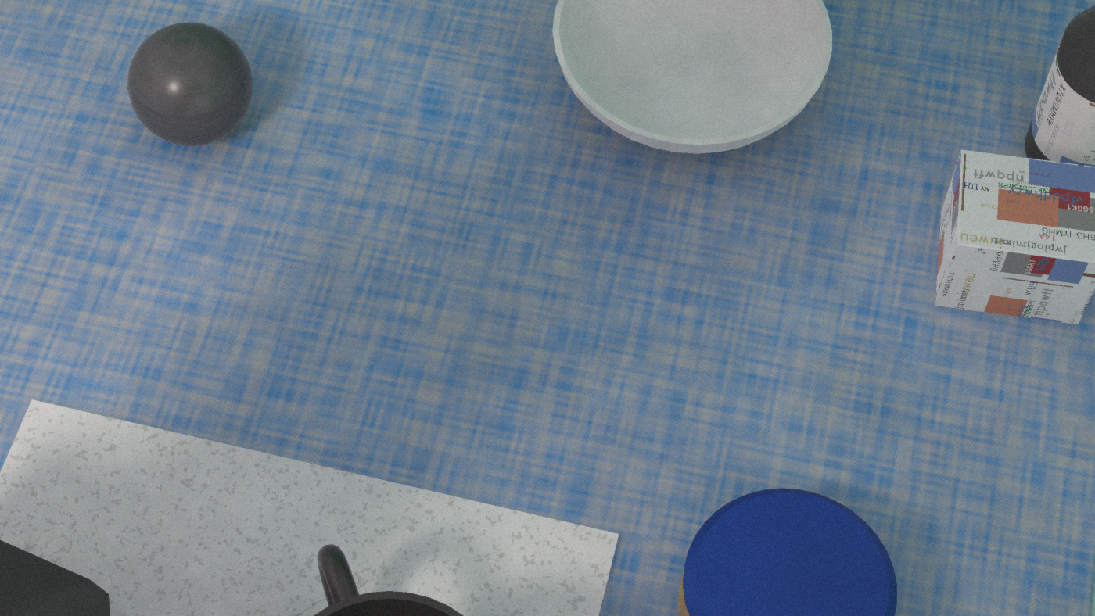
the box at column 1017, row 238 z-depth - 855 millimeters
the ball at column 190, row 84 to the spot at pixel column 527, row 511 dist - 245 millimeters
depth to the bowl at column 694, row 66 - 960 millimeters
depth reading for the spot at pixel column 1067, row 111 - 890 millimeters
spatial distance the bowl at column 694, row 66 to the spot at pixel column 267, row 409 - 267 millimeters
the spot at pixel column 199, row 243 depth value - 907 millimeters
the spot at pixel column 759, row 18 camera distance - 968 millimeters
depth to the ball at column 190, row 84 - 891 millimeters
